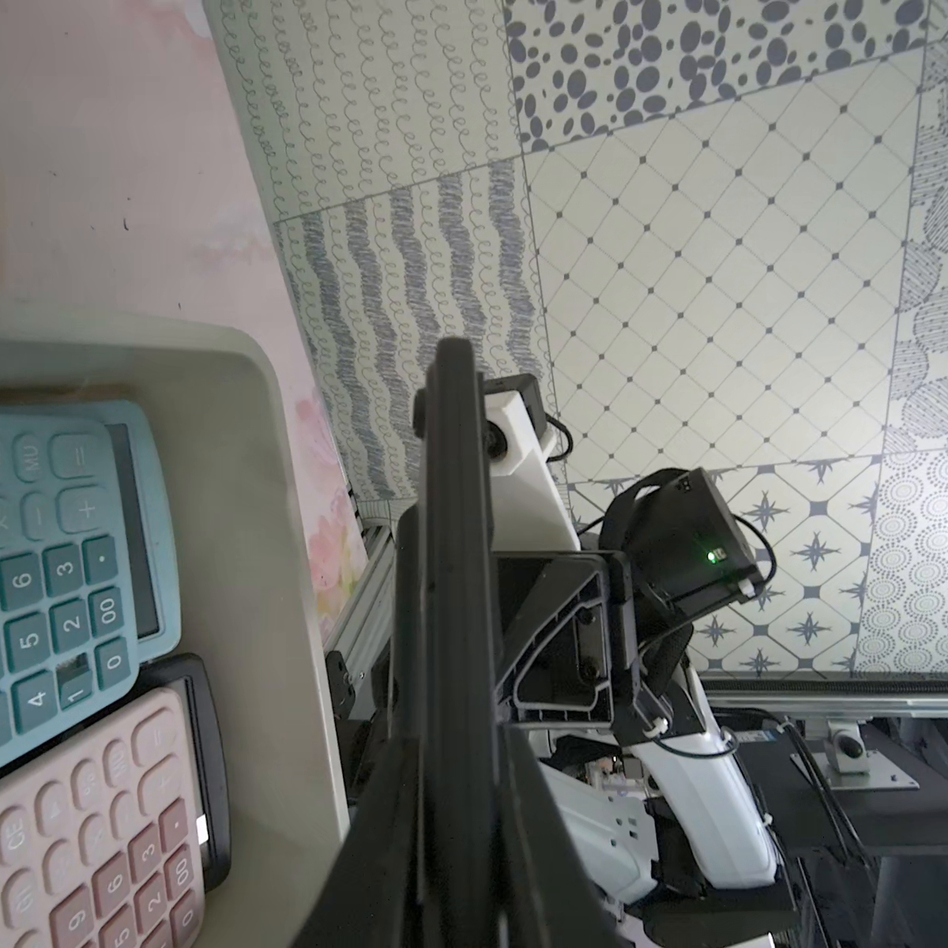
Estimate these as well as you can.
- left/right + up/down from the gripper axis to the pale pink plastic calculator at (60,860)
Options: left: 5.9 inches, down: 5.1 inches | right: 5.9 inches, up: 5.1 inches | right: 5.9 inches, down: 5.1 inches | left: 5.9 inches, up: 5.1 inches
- left: 5.9 inches, down: 5.1 inches
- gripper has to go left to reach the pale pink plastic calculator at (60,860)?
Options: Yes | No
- Yes
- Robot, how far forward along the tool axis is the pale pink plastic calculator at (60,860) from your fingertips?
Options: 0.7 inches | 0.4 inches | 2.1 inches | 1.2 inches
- 2.1 inches
